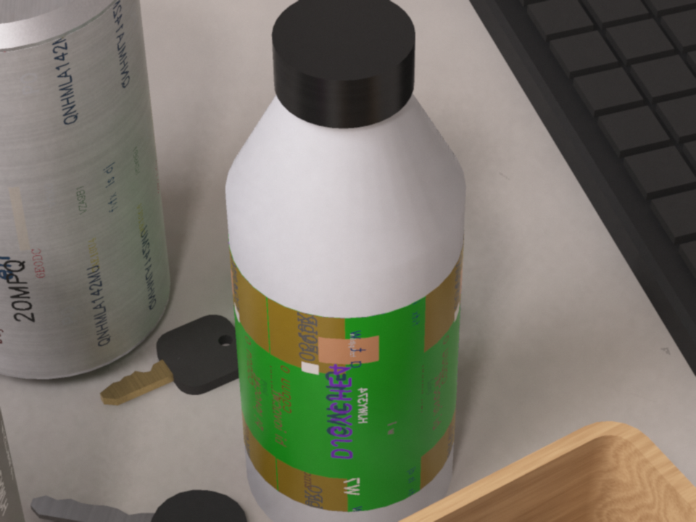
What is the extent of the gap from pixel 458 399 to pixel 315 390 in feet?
0.278

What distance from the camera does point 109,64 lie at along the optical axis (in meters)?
0.453

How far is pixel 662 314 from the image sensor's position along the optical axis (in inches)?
20.77

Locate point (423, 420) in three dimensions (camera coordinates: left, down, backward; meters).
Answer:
(-0.018, 0.038, -0.453)

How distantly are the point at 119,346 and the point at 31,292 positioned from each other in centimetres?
3.6

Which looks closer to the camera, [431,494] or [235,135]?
[431,494]

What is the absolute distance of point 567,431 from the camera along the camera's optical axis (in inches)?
19.84

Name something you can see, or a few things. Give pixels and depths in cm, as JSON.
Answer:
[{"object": "bottle", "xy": [346, 274], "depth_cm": 40.8}]

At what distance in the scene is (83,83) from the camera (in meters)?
0.449

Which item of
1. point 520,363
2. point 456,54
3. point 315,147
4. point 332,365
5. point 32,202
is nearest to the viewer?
point 315,147

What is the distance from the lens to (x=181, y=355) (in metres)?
0.519

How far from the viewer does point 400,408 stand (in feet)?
1.456

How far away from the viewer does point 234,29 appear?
625mm

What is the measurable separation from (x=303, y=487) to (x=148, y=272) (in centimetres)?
8.2

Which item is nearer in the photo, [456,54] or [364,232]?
[364,232]

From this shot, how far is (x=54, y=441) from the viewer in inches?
19.81

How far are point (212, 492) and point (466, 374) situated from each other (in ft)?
0.260

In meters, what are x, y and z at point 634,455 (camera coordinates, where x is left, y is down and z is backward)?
(-0.062, 0.042, -0.412)
